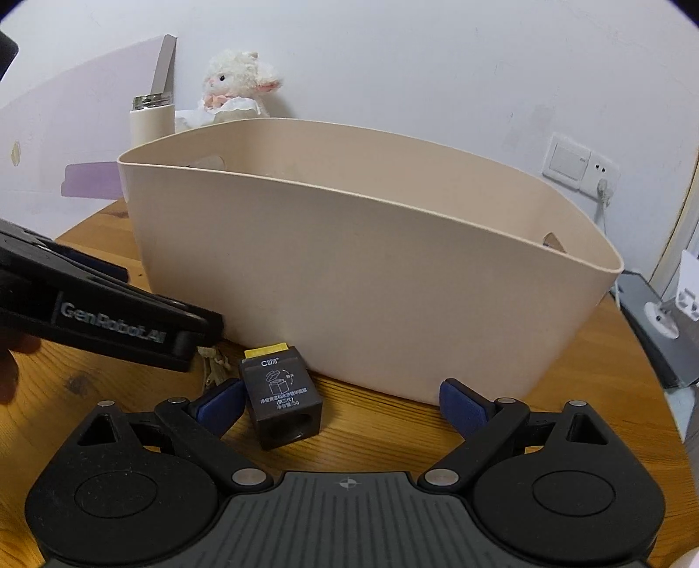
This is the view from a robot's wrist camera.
<question>how long is the small black box at x=285, y=403 actually, not in the image
Reply in plain English.</question>
<answer>About 4.8 centimeters, I think.</answer>
<question>Tell me how far into the scene the small black box at x=285, y=403 sits, measured from the camera. Reply in plain English.</question>
<answer>It's roughly 14.5 centimeters from the lens.</answer>
